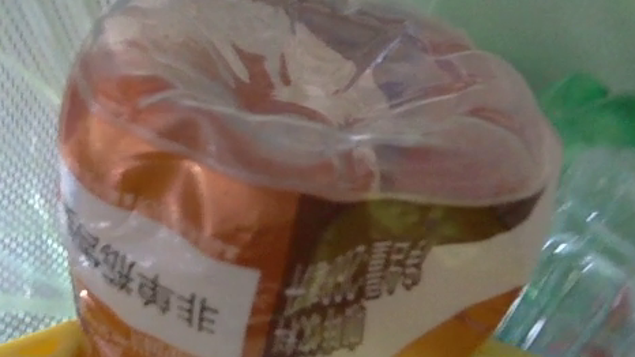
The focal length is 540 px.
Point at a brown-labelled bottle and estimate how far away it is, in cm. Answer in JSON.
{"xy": [303, 240], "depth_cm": 5.5}
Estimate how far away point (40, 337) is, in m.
0.083
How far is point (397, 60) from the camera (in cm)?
7.7
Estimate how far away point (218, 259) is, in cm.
5.6
